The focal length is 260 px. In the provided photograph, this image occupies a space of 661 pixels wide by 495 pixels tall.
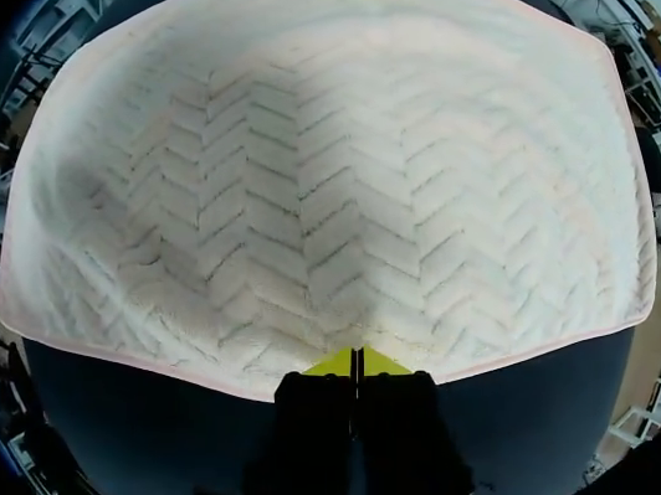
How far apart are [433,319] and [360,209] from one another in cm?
6.2

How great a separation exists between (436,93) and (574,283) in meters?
0.150

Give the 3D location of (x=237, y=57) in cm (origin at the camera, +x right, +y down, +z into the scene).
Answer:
(-6.5, -12.4, 13.1)

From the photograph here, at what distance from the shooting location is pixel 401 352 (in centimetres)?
10.9

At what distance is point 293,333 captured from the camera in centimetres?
11.1

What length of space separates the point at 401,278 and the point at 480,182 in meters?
0.069

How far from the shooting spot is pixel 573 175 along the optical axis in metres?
0.120

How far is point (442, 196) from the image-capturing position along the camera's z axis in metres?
0.121

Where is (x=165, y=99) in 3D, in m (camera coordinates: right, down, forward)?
(-0.114, -0.099, 0.130)

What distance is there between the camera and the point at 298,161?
0.407 ft

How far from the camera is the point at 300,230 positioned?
121mm

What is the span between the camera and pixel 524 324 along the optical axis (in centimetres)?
11.0

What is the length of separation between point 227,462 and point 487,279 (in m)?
0.186

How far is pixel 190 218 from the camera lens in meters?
0.122

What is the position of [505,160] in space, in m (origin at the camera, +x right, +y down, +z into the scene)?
(0.100, -0.053, 0.122)

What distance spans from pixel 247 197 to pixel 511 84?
0.622 ft

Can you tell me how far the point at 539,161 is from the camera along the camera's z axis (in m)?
0.121

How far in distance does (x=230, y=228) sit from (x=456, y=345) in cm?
12.3
